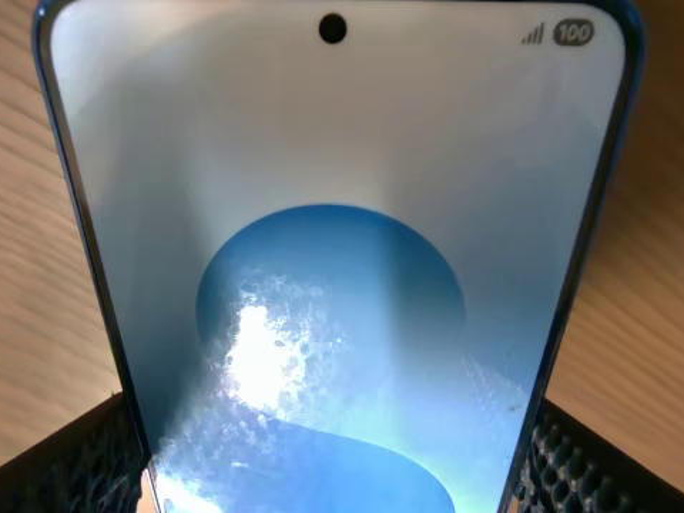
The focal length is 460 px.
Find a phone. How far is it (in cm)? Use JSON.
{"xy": [339, 156], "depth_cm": 6.3}
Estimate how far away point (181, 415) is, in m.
0.083
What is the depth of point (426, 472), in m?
0.086
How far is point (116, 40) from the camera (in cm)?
5.8
